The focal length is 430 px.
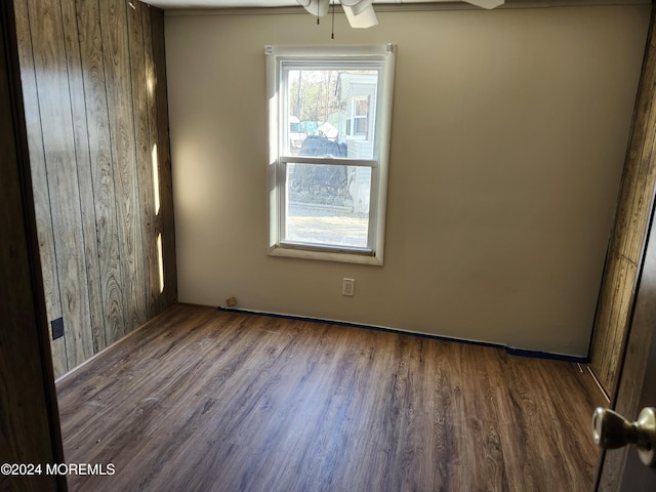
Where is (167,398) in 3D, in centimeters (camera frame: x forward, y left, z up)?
(238, 89, -84)

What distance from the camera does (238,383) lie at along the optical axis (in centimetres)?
254

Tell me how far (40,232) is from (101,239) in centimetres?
48

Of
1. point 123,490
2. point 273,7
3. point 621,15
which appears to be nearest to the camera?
point 123,490

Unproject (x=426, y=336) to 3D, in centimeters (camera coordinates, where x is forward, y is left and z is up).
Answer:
(321, -74, -68)

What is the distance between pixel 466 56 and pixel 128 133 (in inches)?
89.9

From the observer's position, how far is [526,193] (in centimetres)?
281

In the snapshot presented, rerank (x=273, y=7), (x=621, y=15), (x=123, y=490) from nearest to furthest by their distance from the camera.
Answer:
(x=123, y=490) → (x=621, y=15) → (x=273, y=7)

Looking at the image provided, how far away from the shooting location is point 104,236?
2760 millimetres

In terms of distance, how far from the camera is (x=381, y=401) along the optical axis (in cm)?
242

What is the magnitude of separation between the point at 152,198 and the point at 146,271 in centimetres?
55

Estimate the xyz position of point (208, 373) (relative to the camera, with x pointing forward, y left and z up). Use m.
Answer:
(2.64, 0.74, -0.79)

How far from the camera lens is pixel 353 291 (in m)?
3.30

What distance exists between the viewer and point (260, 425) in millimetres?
2176

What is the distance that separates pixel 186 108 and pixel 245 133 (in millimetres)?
515

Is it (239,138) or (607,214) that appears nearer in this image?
(607,214)

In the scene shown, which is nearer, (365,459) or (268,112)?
(365,459)

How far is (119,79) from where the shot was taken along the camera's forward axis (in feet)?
9.08

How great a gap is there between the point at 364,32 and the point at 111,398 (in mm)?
2706

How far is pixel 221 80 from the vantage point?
3.14m

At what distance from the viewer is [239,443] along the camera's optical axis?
205 centimetres

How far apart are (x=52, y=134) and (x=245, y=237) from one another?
147 centimetres

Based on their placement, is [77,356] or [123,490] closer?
[123,490]
